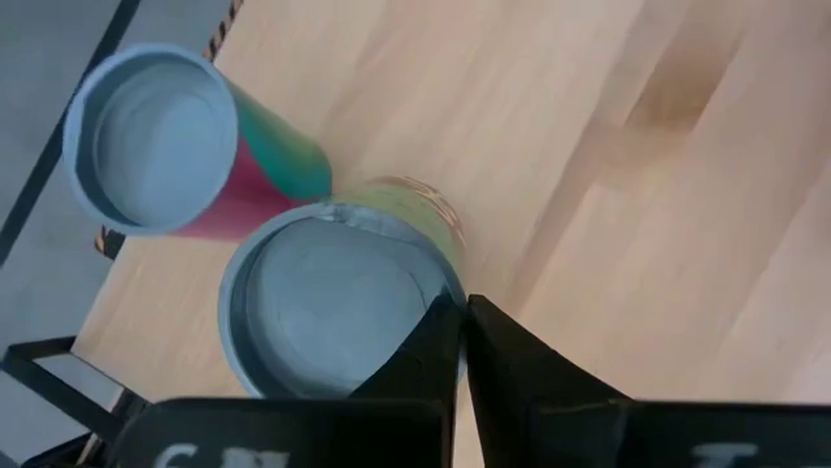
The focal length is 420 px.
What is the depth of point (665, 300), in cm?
32.1
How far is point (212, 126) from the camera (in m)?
0.135
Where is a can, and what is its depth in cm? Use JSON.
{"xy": [188, 164], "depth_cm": 13.7}
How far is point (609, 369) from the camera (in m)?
0.323
